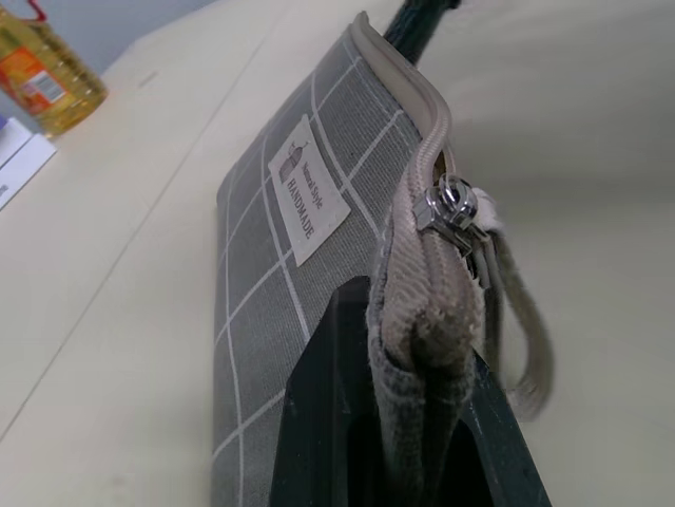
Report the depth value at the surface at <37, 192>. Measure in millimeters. 439 mm.
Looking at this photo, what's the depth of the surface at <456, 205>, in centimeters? 6.7 cm.
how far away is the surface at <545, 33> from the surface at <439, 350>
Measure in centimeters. 21.7 cm.
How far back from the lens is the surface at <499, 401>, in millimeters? 64 mm.
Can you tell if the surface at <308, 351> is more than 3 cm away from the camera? Yes.
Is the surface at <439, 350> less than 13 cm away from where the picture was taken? Yes.
